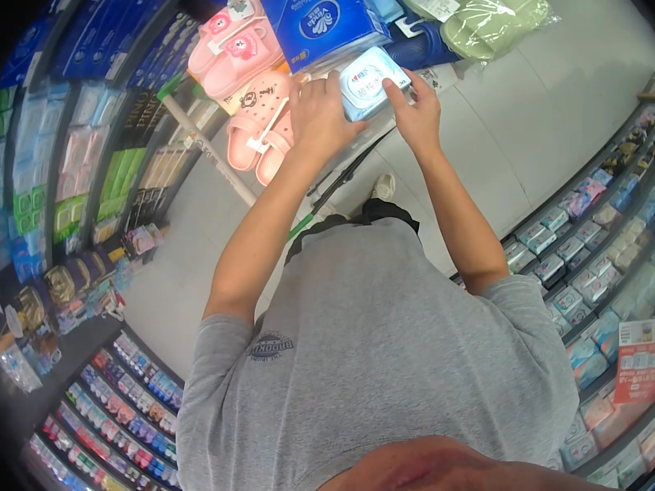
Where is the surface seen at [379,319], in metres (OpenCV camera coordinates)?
(0.051, 0.073, 0.238)

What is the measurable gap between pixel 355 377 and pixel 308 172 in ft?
0.799

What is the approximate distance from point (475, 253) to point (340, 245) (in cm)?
21.2

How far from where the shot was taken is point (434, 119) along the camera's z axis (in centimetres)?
29.9

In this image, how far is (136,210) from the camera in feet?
4.221

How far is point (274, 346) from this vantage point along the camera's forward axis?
0.747 ft

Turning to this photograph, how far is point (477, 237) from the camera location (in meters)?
0.318

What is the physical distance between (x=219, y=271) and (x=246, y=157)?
244mm

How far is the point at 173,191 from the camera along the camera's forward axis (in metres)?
1.504

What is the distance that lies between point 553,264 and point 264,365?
1272mm

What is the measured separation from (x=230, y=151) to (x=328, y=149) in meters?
0.239

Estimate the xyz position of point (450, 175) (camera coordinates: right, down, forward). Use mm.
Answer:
(170, -100, 317)

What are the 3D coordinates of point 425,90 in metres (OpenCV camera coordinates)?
(0.135, -0.224, 0.292)

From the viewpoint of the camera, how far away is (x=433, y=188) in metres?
0.342

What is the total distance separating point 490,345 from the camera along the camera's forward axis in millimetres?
181

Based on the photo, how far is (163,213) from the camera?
5.178 feet

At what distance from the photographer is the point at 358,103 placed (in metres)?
0.345

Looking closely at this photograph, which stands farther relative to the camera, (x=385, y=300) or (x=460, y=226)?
(x=460, y=226)

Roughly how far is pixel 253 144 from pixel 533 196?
59.47 inches
